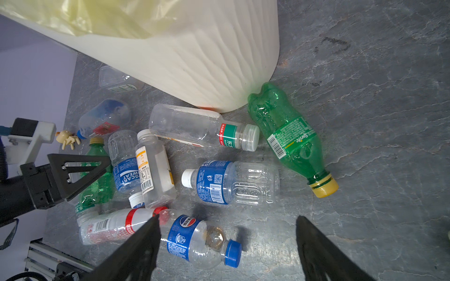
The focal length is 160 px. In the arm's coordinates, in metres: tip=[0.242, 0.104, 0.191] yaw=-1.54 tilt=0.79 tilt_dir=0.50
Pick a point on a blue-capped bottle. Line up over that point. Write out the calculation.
Blue-capped bottle: pixel (197, 239)
Going straight down, the gripper lands at: (266, 196)
Offset right in the image ~ -0.110 m
Offset up in the image ~ -0.066 m
Image right, in the arm's axes = (cos(yaw), sin(yaw)) = (cos(-1.54), sin(-1.54)) = (0.031, -1.000)
Image up, in the arm's axes = (-sin(yaw), cos(yaw)) = (1.000, 0.031)
Move = offset right * image right + offset up * image up = -0.110 * (0.031, -1.000) + (-0.066) * (1.000, 0.031) = (-0.069, 0.108) m
New position = tip + move = (0.242, 0.104) + (-0.069, 0.108) = (0.173, 0.212) m
Distance to move = sqrt((-0.069)**2 + 0.108**2) = 0.128 m
Lined up before the move (within 0.02 m)? 0.128 >= 0.02, so no
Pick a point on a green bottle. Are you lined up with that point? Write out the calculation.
Green bottle: pixel (287, 136)
Going straight down, the gripper lands at: (266, 196)
Offset right in the image ~ 0.033 m
Offset up in the image ~ 0.072 m
Image right, in the arm's axes = (cos(yaw), sin(yaw)) = (cos(-1.54), sin(-1.54)) = (0.031, -1.000)
Image up, in the arm's axes = (-sin(yaw), cos(yaw)) = (1.000, 0.031)
Move = offset right * image right + offset up * image up = 0.033 * (0.031, -1.000) + 0.072 * (1.000, 0.031) = (0.073, -0.031) m
New position = tip + move = (0.242, 0.104) + (0.073, -0.031) = (0.315, 0.073) m
Distance to move = sqrt(0.073**2 + (-0.031)**2) = 0.079 m
Lined up (within 0.02 m)? 0.079 >= 0.02, so no
